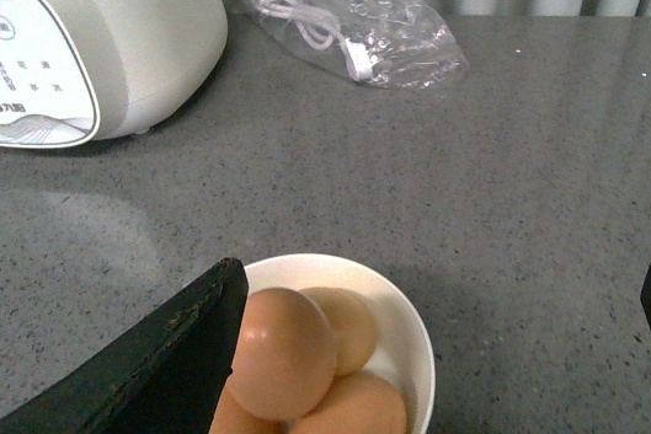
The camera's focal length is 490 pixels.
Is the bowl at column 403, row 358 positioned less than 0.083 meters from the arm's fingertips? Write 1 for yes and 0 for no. 0
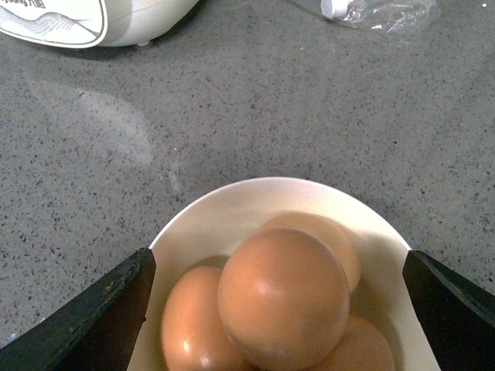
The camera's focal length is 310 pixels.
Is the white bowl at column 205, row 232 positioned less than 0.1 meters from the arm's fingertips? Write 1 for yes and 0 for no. 1
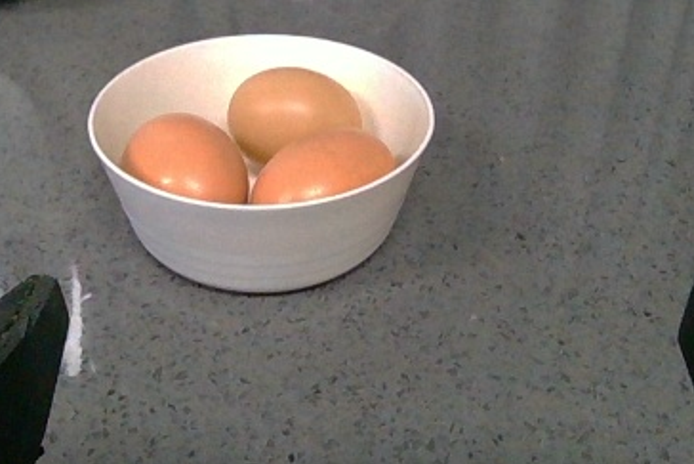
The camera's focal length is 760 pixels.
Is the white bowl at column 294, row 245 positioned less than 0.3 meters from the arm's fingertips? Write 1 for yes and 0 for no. 1
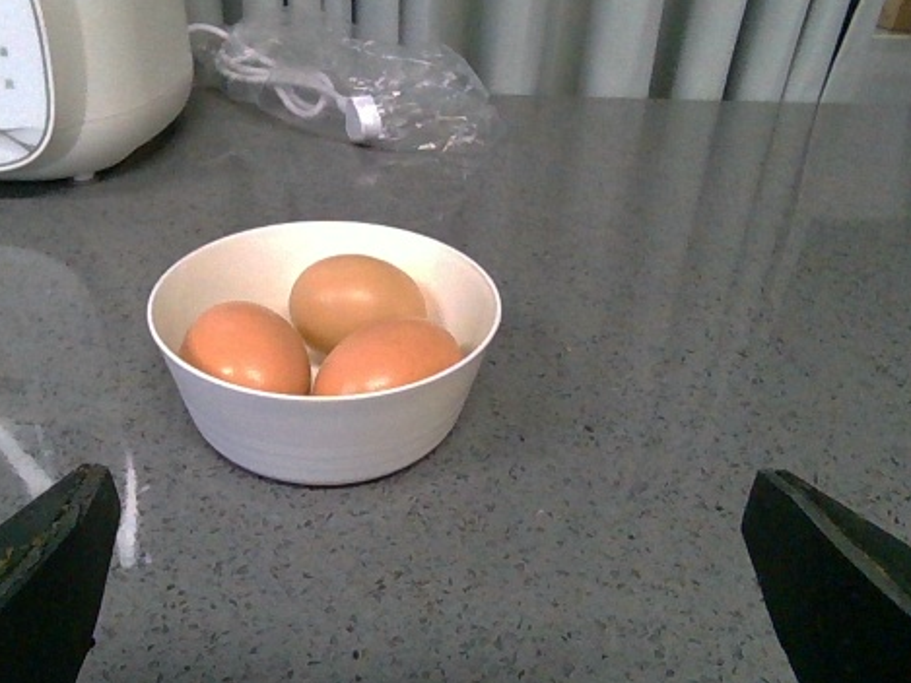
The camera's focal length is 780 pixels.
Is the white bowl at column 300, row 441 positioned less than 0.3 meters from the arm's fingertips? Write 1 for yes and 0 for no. 1
